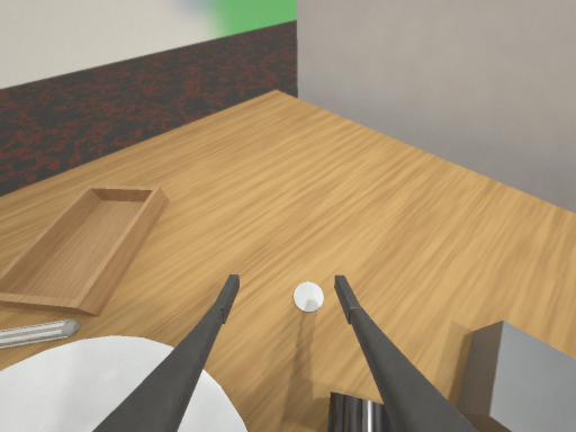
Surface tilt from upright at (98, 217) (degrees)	90°
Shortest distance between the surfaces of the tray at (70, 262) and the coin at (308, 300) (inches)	6in
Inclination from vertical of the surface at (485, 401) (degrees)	1°
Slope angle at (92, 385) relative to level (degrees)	18°
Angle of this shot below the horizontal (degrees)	50°
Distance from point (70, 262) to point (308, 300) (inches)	9in
